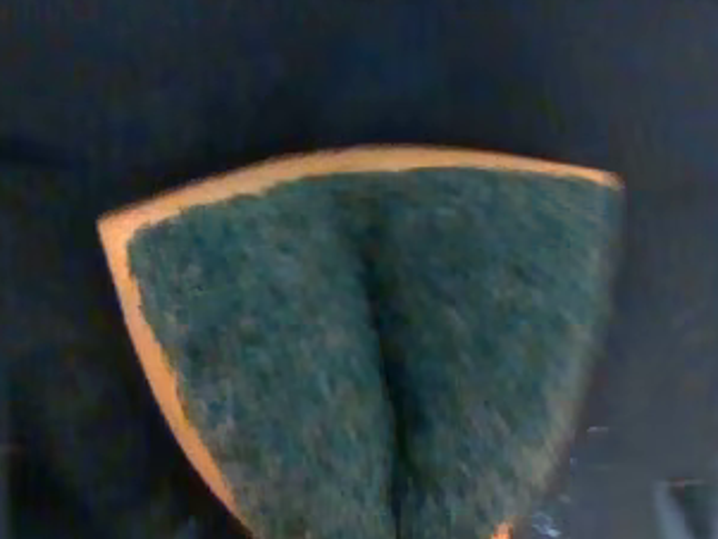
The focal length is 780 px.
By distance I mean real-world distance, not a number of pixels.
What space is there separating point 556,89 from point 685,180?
0.95 inches

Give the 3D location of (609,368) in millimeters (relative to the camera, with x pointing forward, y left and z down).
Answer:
(113, -37, 15)

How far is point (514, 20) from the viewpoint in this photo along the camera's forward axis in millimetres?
104

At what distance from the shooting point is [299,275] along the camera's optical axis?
0.086 m

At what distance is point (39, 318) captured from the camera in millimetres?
97

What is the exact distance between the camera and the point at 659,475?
117 millimetres

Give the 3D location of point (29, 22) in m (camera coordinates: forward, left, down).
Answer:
(0.094, 0.039, -0.029)

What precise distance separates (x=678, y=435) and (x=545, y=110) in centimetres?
5.4

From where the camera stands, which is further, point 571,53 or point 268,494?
point 571,53

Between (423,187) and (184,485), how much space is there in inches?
1.96

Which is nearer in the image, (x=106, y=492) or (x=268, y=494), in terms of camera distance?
(x=268, y=494)

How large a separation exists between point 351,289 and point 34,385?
1.68 inches

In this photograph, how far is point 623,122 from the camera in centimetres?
10.9

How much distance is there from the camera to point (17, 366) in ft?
0.318

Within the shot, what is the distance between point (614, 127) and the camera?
108 mm

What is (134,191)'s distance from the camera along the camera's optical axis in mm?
97

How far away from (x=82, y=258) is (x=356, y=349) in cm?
3.7

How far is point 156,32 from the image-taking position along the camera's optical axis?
0.096 m

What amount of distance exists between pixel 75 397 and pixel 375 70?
0.185 ft

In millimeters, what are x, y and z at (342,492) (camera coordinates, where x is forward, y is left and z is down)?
(79, 2, 23)
